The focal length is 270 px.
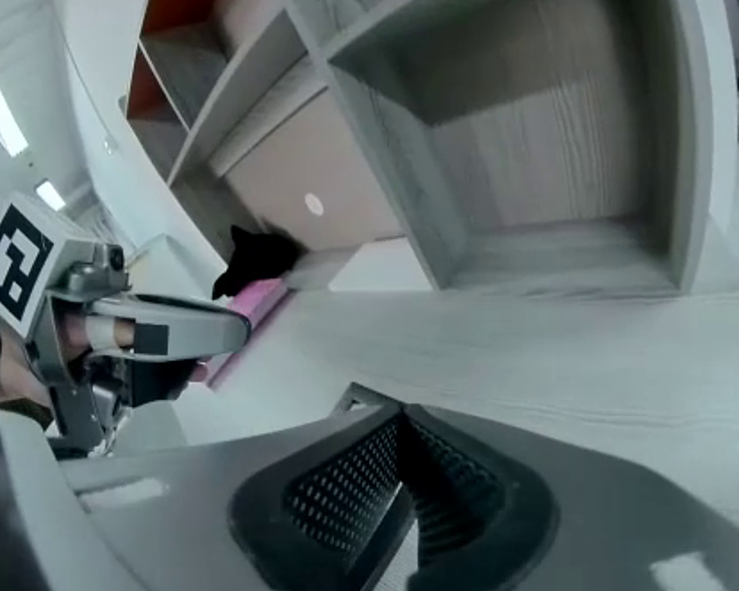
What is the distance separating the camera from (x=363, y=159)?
38.8 centimetres

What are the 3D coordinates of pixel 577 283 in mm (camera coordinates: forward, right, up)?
(211, 197, 9)

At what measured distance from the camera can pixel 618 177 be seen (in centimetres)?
20.3

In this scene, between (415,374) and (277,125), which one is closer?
(415,374)

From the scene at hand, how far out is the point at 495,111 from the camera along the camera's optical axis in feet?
0.78

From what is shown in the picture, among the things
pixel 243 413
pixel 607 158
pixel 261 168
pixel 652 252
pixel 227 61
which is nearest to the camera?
pixel 652 252

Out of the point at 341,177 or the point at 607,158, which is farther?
the point at 341,177

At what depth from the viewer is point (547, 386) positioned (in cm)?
16.5

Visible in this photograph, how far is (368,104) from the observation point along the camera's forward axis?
0.22m

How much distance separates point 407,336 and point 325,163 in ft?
1.08

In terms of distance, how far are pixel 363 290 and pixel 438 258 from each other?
135 mm

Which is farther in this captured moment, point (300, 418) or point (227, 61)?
point (227, 61)

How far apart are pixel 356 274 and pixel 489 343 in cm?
26.8

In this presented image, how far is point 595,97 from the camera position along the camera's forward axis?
6.58 inches

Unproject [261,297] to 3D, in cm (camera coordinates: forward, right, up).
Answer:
(52.0, -21.2, -0.5)

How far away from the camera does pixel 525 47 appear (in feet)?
0.57

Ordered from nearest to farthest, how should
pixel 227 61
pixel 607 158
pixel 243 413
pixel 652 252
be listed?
pixel 652 252 < pixel 607 158 < pixel 243 413 < pixel 227 61

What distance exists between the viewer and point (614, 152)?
0.19 metres

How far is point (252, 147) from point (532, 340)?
585mm

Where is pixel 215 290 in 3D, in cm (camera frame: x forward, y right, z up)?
(61.4, -37.0, 0.9)

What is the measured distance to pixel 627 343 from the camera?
0.480 ft

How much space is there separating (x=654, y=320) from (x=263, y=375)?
0.44 m

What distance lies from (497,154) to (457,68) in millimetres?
109
